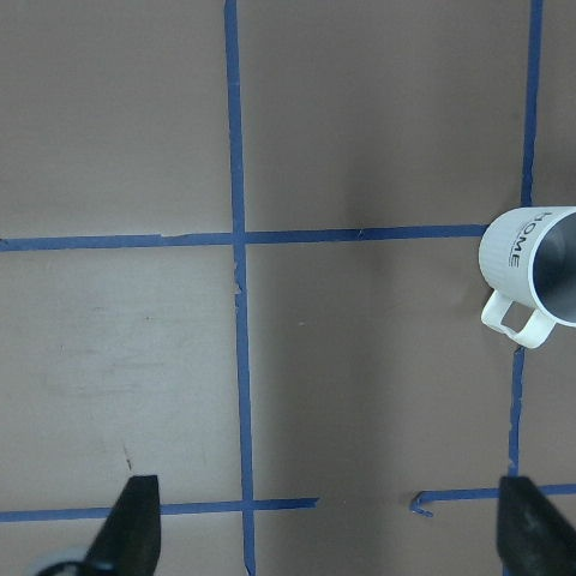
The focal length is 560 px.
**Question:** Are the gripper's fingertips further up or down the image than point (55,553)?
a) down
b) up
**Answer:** b) up

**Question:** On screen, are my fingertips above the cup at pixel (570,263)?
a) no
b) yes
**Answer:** a) no

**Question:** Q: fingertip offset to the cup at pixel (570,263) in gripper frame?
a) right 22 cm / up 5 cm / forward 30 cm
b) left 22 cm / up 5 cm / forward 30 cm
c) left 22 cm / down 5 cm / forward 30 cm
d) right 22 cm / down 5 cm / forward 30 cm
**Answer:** a) right 22 cm / up 5 cm / forward 30 cm

